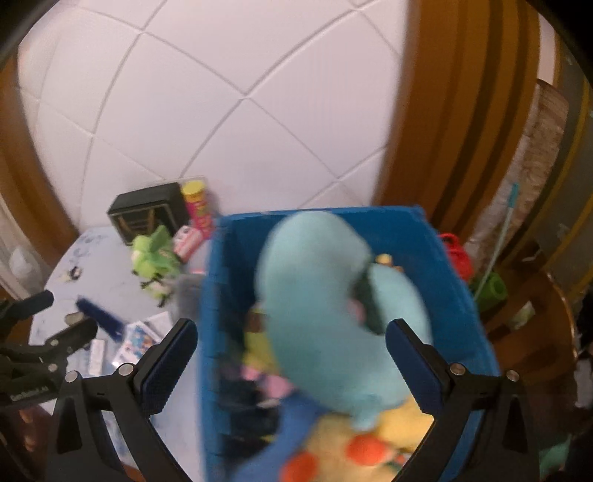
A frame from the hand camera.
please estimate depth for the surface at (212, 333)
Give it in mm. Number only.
258

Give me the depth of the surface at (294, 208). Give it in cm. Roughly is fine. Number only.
86

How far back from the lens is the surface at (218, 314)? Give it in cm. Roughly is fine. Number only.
28

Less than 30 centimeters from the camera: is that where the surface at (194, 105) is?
no

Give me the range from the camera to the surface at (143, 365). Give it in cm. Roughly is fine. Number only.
7

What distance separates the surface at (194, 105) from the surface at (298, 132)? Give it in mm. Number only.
336

